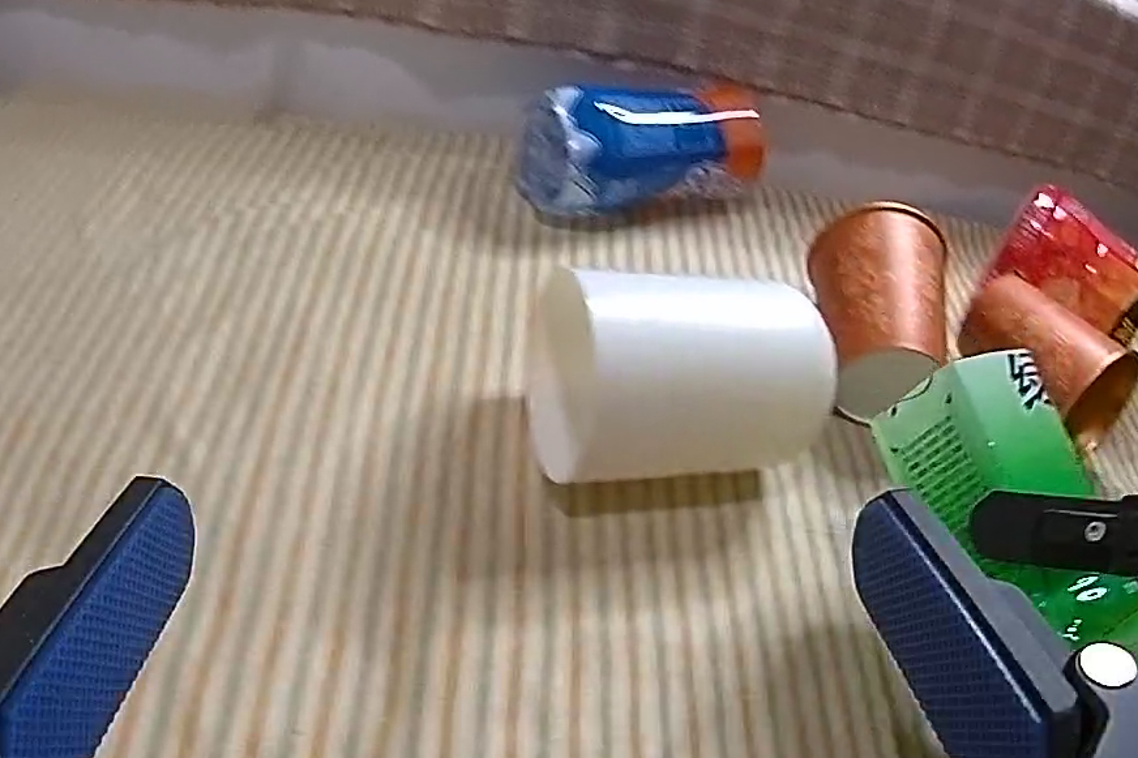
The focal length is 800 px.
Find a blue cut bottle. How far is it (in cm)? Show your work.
Pixel: (634, 150)
Opposite edges: (640, 89), (640, 209)
Span in the image = 209 - 89 = 120 px
Real span ~ 6.1 cm
Distance from the camera = focal length * real span / span in the image = 800 * 6.1 / 120 = 40.7 cm
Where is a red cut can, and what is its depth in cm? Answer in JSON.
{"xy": [1073, 260], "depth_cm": 35.7}
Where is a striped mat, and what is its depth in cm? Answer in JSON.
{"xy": [119, 352], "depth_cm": 28.6}
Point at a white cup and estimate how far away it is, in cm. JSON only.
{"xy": [674, 373], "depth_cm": 24.6}
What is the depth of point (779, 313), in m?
0.268
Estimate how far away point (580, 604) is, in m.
0.242
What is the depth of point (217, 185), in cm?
38.2
